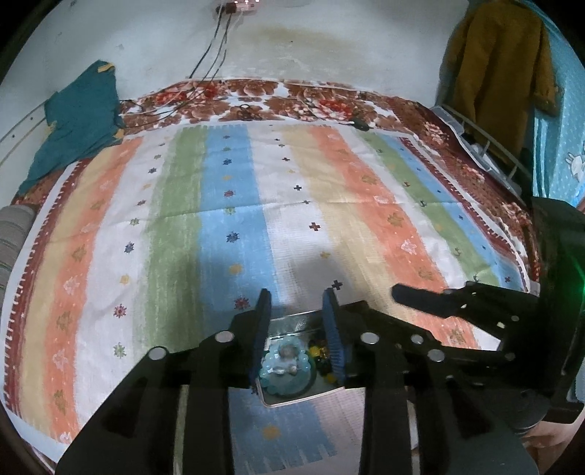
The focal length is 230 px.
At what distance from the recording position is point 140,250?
1.010ft

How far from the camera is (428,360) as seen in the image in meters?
0.061

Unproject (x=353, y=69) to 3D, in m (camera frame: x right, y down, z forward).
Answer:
(0.273, -0.821, 0.820)

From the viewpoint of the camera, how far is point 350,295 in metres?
0.325

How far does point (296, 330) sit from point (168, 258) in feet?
0.723

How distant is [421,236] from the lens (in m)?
0.436

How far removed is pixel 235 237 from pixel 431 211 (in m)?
0.477

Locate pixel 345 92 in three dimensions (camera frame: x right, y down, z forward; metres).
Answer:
(0.230, -0.702, 0.876)

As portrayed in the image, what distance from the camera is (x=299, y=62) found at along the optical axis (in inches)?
30.04

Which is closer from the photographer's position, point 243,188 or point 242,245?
point 242,245

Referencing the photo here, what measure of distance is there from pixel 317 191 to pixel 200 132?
41.2 cm

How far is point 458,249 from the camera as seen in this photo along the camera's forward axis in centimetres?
43.0

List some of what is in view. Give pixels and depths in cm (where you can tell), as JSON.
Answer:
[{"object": "shiny tray", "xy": [292, 321], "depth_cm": 24.8}, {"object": "striped bedspread", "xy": [233, 204], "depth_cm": 40.7}, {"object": "pale blue bead bracelet", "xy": [286, 367]}]

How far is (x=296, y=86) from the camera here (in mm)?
794

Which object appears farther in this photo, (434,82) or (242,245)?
(434,82)

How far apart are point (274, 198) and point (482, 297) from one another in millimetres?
381

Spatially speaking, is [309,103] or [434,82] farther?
[434,82]

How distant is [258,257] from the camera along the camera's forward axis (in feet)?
1.131
